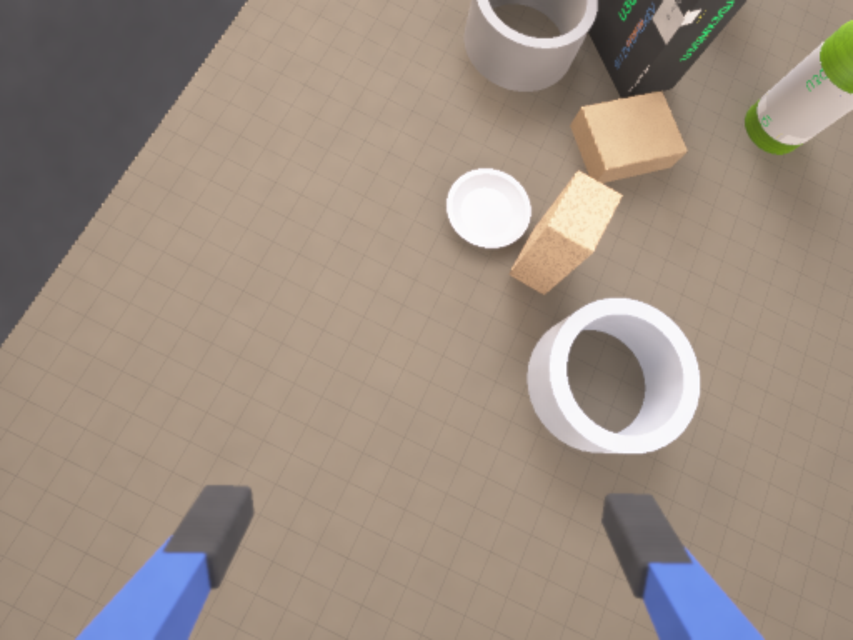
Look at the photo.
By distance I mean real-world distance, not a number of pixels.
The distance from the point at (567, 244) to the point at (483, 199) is 10.7 cm.
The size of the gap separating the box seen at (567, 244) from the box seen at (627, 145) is 5.7 cm.
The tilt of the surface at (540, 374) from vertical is 0°.
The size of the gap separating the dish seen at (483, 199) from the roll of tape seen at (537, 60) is 7.9 cm.
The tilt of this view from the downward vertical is 15°.
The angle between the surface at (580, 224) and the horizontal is 0°.
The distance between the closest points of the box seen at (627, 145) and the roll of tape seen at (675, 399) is 10.4 cm.
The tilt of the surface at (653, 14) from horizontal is 90°.
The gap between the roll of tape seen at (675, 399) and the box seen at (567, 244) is 2.3 cm.
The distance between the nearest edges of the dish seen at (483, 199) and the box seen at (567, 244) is 0.6 cm.
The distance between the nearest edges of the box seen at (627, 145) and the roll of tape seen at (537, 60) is 3.7 cm.
